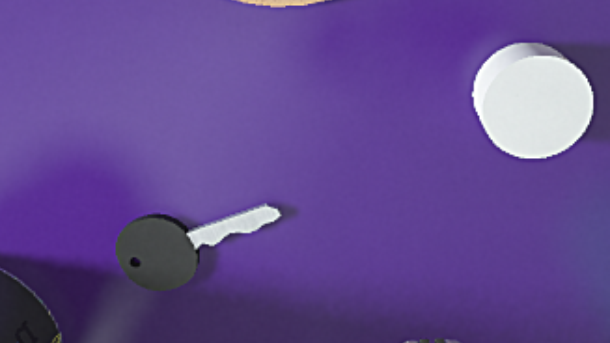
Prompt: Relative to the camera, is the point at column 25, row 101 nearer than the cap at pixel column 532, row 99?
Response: No.

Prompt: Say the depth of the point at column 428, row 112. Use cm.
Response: 20 centimeters.

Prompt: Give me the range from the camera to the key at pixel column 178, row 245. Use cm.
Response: 22 centimeters.

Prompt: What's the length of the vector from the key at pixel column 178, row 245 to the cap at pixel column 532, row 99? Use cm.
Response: 12 centimeters.

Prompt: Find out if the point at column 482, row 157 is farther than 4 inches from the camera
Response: Yes.

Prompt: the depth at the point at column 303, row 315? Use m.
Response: 0.23 meters.

